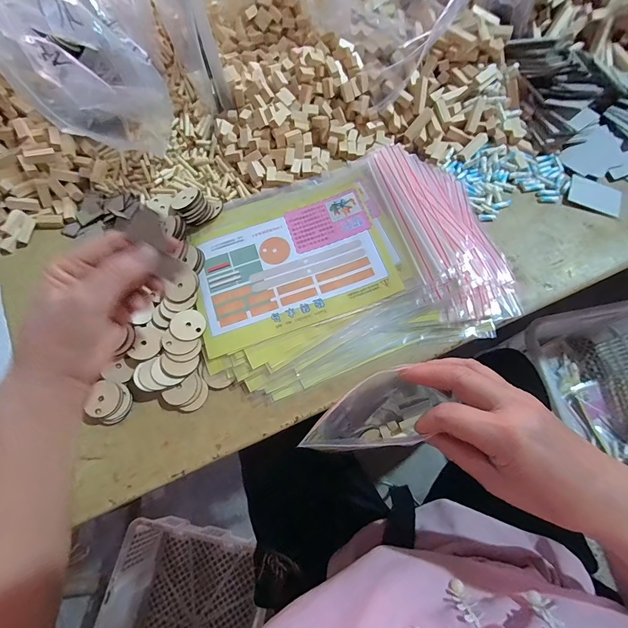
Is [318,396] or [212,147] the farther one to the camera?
[212,147]

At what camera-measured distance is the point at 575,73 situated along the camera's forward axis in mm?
439

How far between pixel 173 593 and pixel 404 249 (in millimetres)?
1073

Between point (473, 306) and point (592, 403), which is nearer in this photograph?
point (473, 306)

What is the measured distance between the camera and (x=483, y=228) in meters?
0.38

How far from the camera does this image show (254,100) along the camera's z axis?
42.4 centimetres

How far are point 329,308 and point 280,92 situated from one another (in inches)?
11.07

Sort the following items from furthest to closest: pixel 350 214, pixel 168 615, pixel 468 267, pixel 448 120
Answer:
pixel 168 615 → pixel 448 120 → pixel 350 214 → pixel 468 267

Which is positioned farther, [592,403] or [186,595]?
[592,403]

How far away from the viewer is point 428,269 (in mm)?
339

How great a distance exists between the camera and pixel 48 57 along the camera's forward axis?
39.7 cm

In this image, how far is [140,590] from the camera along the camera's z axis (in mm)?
883

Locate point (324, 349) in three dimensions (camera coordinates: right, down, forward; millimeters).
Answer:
(10, 35, 344)

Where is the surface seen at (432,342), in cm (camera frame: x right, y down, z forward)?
(12.1, 2.9, 35.4)

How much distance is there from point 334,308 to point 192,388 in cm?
16.0

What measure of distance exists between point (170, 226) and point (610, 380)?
1272 millimetres

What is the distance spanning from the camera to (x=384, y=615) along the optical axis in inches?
9.83

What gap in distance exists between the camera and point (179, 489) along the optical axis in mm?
969

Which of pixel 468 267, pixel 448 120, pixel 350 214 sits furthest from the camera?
pixel 448 120

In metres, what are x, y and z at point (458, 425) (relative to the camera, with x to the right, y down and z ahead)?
(0.097, 0.075, 0.232)

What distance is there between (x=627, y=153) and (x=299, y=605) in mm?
601

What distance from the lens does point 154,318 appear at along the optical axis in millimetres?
359

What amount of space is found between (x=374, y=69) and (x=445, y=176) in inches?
6.81
